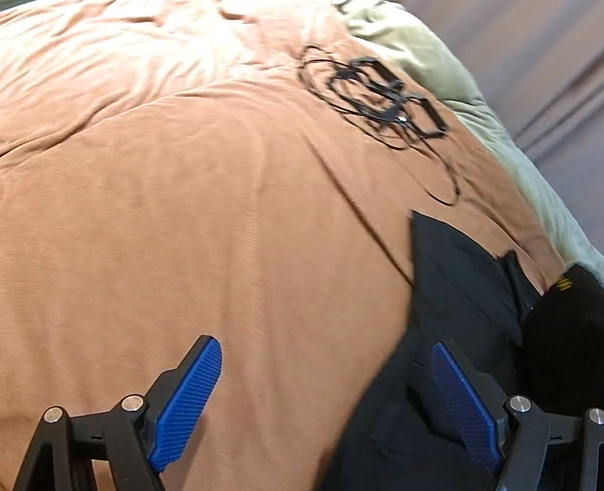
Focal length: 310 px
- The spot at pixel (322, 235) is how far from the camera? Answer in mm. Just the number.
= 283
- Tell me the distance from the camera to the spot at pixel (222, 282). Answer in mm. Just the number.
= 206
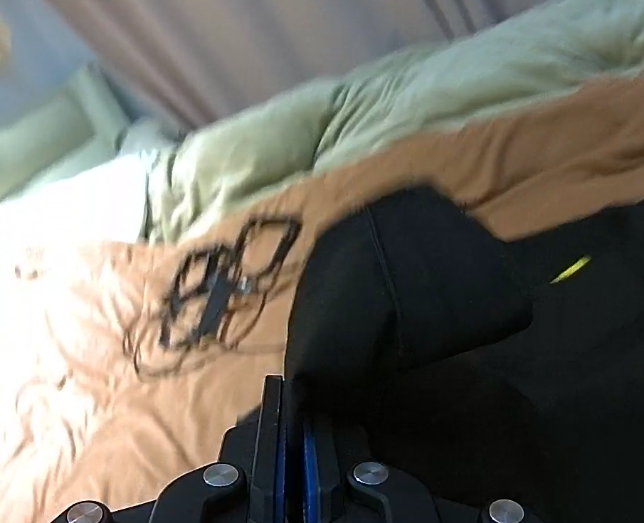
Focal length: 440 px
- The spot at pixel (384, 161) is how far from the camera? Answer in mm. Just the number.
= 675
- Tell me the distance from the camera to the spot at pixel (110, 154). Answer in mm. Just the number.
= 1434
